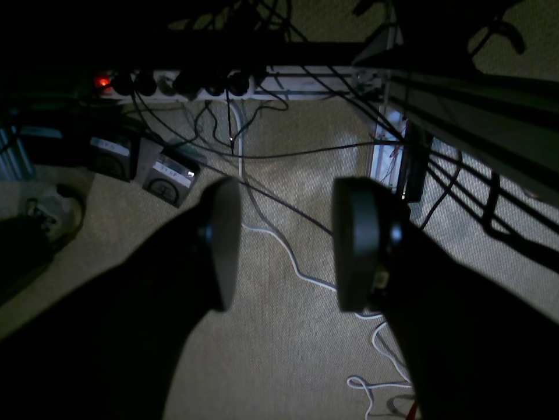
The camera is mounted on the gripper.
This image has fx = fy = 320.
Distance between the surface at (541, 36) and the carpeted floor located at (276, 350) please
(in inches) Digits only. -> 36.2
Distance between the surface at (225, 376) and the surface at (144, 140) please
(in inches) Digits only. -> 27.2
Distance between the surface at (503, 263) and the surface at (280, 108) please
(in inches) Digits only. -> 24.2
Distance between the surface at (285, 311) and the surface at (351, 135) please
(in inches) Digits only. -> 18.2
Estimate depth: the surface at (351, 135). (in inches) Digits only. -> 24.5
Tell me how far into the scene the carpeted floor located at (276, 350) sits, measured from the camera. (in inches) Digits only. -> 33.7
